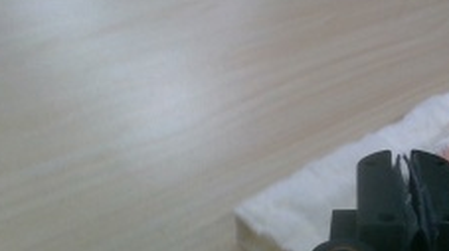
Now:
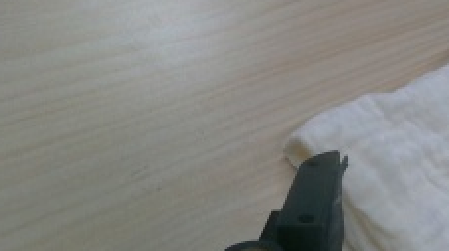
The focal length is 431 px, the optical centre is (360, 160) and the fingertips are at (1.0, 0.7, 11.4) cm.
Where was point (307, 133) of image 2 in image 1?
[252, 213]
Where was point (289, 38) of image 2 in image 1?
[249, 130]
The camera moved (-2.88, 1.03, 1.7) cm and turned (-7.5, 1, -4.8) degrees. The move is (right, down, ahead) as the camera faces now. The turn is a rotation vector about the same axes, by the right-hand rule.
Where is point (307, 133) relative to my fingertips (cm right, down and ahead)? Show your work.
Same point in image 1: (252, 213)
Lens distortion: small
Without the rotation = (252, 213) rotated by (7.5, -1, 4.8) degrees = (243, 147)
Parallax in x = 243 - 307 = -64 px
Pixels from centre = 243 - 360 = -117 px
Depth = (focal length * move right - pixels from centre * move ahead) / parallax = (431 * (-2.88) - (-117) * 1.7) / (-64) = (-1241.28 - (-198.9)) / (-64) = -1042.38 / (-64) = 16.3 cm
Right of the camera = (x - centre x) * depth / focal length = (307 - 360) * 16.3 / 431 = -2.0 cm
Down from the camera = (y - centre y) * depth / focal length = (133 - 160) * 16.3 / 431 = -1.0 cm
Offset = (right, down, depth) - fingertips = (-2.0, -1.0, 16.3) - (1.0, 0.7, 11.4) = (-3.0, -1.7, 4.9) cm
Would closing now pinch that exact spot? no
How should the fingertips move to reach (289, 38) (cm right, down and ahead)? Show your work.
Same point in image 1: (249, 130)
Lens distortion: small
Without the rotation = (249, 130) rotated by (7.5, -1, 4.8) degrees = (244, 62)
Parallax in x = 244 - 289 = -45 px
Pixels from centre = 244 - 360 = -116 px
Depth = (focal length * move right - pixels from centre * move ahead) / parallax = (431 * (-2.88) - (-116) * 1.7) / (-45) = (-1241.28 - (-197.2)) / (-45) = -1044.08 / (-45) = 23.2 cm
Right of the camera = (x - centre x) * depth / focal length = (289 - 360) * 23.2 / 431 = -3.8 cm
Down from the camera = (y - centre y) * depth / focal length = (38 - 160) * 23.2 / 431 = -6.6 cm
Offset = (right, down, depth) - fingertips = (-3.8, -6.6, 23.2) - (1.0, 0.7, 11.4) = (-4.8, -7.3, 11.8) cm
Would closing now pinch that exact spot? no
